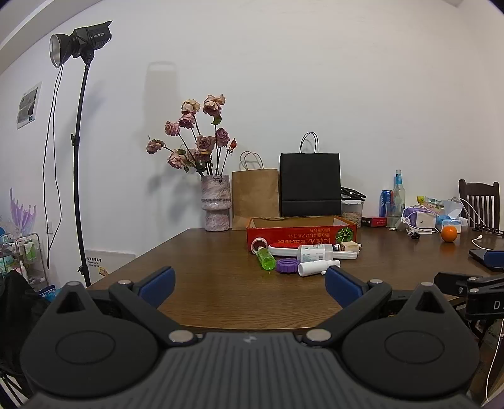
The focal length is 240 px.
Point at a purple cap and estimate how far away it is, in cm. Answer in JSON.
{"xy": [284, 264], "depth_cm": 49.4}
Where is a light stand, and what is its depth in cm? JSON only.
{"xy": [84, 40], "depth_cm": 64.9}
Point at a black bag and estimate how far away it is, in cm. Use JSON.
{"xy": [310, 182], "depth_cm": 95.5}
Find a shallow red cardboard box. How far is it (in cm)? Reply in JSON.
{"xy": [317, 229], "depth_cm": 65.4}
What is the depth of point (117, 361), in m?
0.042
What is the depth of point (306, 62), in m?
1.003
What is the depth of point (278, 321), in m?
0.310
